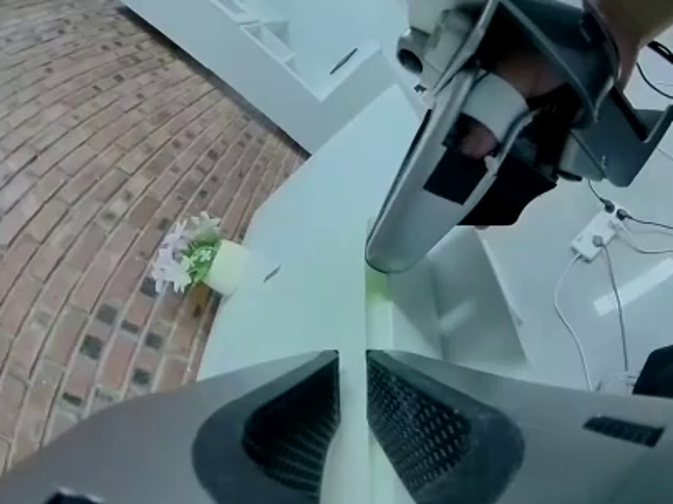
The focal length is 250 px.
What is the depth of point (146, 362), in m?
0.39
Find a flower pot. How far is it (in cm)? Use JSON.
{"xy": [224, 276], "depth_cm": 51.5}
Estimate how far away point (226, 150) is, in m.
0.90
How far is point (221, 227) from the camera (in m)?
0.72
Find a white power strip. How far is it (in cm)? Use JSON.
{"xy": [582, 246], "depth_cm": 65.6}
